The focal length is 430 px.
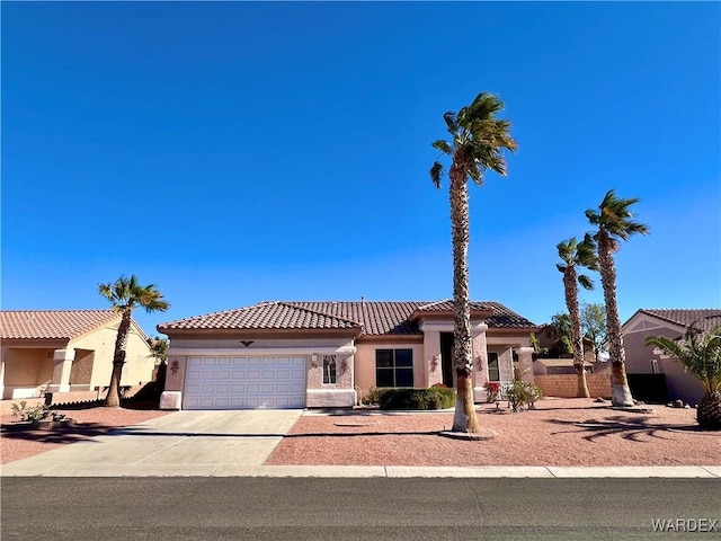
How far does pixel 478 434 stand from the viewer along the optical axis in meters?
12.0

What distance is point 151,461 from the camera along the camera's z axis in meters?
9.53

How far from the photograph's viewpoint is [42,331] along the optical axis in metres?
28.0

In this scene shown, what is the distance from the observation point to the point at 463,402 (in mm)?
12578

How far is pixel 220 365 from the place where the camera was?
20.0m

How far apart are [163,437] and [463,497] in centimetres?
929

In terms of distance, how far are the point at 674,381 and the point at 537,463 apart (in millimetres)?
22177

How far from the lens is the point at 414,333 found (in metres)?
23.1

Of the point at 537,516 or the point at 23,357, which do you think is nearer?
the point at 537,516

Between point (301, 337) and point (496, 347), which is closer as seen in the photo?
point (301, 337)

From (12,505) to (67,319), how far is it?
97.7 ft

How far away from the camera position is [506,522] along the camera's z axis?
236 inches

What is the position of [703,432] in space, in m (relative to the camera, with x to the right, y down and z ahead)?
(10.32, 4.87, 12.88)

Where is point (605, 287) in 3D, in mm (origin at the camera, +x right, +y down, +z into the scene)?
(11849, 844, 20688)

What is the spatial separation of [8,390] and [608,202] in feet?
120

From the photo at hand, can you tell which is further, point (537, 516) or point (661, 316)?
point (661, 316)

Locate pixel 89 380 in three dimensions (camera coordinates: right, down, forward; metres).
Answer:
(-19.42, 7.87, 30.66)

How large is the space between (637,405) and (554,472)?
13571 millimetres

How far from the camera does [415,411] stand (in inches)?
707

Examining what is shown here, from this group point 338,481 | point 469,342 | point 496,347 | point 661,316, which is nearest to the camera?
point 338,481

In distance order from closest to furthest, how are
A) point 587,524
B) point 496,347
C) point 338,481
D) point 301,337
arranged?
1. point 587,524
2. point 338,481
3. point 301,337
4. point 496,347

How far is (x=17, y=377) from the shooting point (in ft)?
90.4

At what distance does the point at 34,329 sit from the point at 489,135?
30903 millimetres
